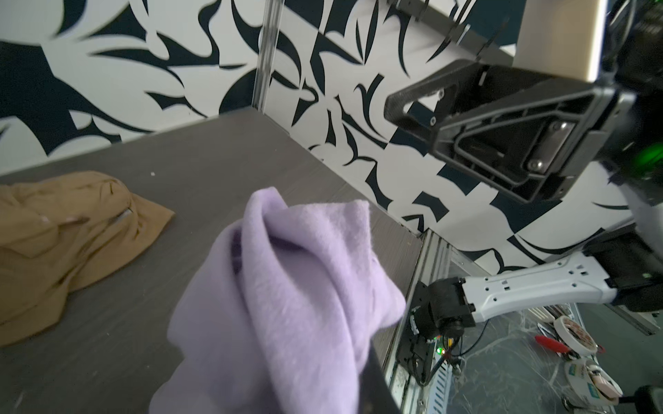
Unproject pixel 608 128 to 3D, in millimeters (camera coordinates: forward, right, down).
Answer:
(125, 147, -35)

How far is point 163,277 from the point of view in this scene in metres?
0.39

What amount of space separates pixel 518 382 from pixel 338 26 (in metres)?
0.94

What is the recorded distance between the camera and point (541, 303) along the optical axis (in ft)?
1.24

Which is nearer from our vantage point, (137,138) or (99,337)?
(99,337)

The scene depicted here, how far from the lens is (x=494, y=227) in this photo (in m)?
0.67

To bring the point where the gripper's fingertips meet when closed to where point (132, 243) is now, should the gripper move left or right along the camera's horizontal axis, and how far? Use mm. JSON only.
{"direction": "left", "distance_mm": 354}

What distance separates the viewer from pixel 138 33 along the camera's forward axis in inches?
18.49

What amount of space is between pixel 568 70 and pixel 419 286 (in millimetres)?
544

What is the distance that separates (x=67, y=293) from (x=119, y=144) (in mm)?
326

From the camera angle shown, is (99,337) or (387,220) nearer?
(99,337)

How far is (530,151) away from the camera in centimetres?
13.3

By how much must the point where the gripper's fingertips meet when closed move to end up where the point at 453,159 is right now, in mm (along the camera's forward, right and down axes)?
(44, 69, -73)

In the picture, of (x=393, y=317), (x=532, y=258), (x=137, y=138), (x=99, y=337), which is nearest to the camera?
(x=393, y=317)

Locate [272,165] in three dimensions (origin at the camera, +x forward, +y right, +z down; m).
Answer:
(0.677, -0.193, -0.092)

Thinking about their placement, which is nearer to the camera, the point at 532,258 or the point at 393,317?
the point at 393,317

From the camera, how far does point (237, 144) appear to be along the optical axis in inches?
26.74

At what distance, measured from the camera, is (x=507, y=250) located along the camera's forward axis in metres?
0.69

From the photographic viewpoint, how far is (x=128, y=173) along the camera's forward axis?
0.49 m

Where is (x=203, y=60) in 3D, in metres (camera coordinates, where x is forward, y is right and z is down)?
(0.618, -0.363, -0.345)

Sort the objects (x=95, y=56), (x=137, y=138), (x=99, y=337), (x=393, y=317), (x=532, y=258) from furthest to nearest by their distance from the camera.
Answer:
(x=532, y=258)
(x=137, y=138)
(x=95, y=56)
(x=99, y=337)
(x=393, y=317)

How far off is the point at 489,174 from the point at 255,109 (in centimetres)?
83.6

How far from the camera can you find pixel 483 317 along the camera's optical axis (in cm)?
39.9

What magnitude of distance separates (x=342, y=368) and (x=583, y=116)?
0.16m

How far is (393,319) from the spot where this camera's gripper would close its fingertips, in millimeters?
38

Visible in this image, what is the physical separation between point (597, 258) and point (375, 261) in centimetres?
46.6

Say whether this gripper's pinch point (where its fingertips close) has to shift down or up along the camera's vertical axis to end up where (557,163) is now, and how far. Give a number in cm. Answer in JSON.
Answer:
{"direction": "up", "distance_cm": 7.0}
